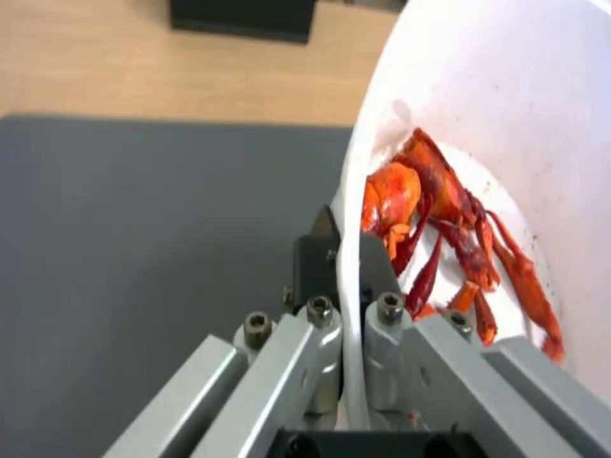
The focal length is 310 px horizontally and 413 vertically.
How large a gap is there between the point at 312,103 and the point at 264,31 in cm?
11.8

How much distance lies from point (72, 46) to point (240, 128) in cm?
22.7

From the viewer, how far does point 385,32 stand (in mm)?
616

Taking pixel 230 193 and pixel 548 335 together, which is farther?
pixel 230 193

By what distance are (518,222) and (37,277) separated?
15.18 inches

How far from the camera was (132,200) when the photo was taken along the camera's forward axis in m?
0.31

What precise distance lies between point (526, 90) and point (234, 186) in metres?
0.27

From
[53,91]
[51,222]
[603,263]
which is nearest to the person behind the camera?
[603,263]

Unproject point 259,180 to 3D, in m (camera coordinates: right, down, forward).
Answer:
(-0.054, -0.044, 0.363)

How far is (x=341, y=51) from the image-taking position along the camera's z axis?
0.54 m

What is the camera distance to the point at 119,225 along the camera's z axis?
294 millimetres

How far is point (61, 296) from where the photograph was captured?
252mm

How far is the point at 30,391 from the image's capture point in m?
0.22

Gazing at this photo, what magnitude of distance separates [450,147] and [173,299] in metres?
0.25

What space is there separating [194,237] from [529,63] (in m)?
0.29

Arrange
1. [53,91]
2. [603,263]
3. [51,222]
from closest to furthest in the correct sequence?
[603,263] < [51,222] < [53,91]

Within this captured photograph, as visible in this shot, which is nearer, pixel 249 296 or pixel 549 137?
pixel 549 137

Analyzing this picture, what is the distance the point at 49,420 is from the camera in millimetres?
215

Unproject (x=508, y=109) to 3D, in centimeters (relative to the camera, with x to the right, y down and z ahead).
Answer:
(13.6, -6.1, 20.4)

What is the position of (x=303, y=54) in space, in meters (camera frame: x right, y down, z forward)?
(-0.003, -0.218, 0.506)

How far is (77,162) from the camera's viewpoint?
31.3cm

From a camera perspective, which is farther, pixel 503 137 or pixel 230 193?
pixel 230 193

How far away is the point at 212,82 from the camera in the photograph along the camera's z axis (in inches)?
16.56
